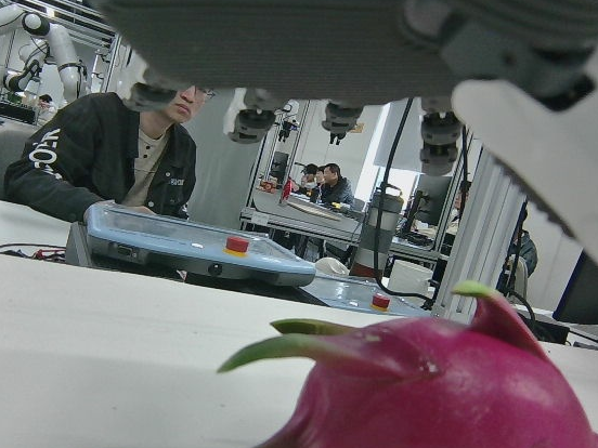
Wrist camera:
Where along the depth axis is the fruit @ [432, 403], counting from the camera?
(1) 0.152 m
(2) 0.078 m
(1)
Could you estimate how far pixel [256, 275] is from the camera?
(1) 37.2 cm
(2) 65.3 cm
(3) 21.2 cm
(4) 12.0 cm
(2)
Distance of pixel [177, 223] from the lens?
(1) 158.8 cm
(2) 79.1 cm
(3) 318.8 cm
(2)
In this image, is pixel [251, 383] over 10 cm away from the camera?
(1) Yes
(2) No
(1)
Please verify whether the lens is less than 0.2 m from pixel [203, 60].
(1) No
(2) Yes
(2)
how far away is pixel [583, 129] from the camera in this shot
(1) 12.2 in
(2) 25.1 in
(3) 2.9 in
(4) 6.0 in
(3)
